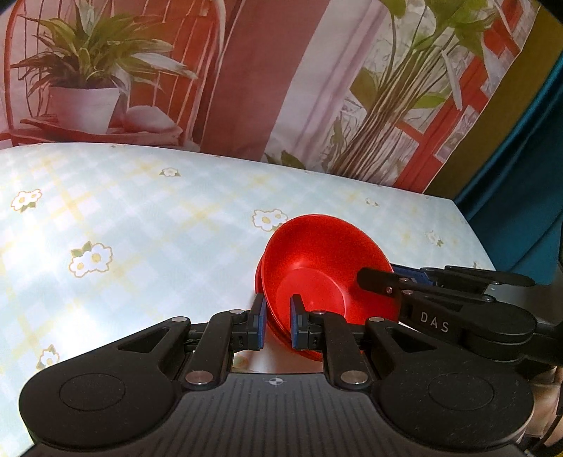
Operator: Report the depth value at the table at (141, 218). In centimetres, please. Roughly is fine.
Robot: It's roughly 24 cm from the lens.
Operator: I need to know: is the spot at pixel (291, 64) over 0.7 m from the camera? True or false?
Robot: false
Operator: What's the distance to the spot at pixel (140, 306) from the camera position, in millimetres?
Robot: About 191 mm from the camera.
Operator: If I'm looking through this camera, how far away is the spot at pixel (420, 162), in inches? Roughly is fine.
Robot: Maybe 18 in.
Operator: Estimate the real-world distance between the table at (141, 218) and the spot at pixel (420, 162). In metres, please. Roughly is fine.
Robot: I'd say 0.51 m.
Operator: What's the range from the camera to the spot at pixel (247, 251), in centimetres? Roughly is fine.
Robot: It's about 26 cm away.
